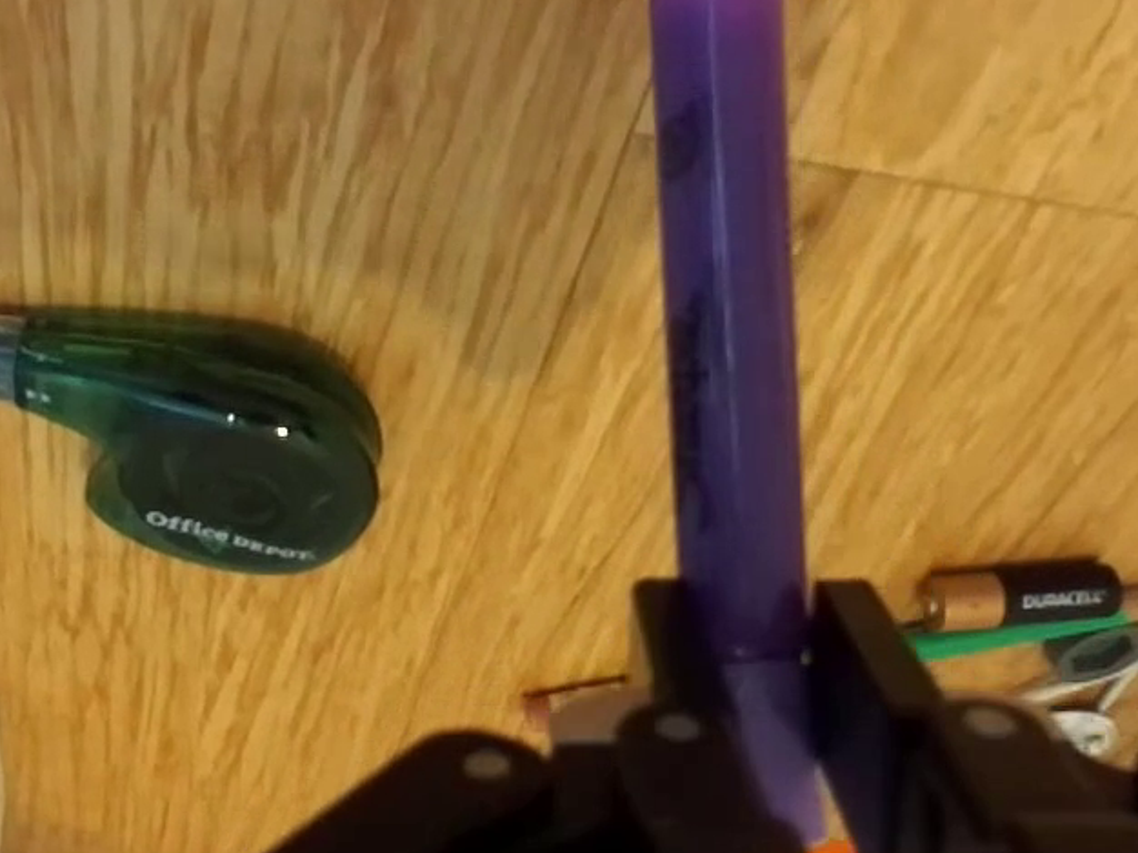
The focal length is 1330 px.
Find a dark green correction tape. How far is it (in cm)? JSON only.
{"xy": [226, 451], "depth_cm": 23.4}
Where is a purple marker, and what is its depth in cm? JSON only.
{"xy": [731, 299], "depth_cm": 16.5}
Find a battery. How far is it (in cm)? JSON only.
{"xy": [1017, 595], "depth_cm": 32.0}
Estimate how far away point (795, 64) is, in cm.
21.8
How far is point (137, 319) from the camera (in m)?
0.24
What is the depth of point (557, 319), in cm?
25.2
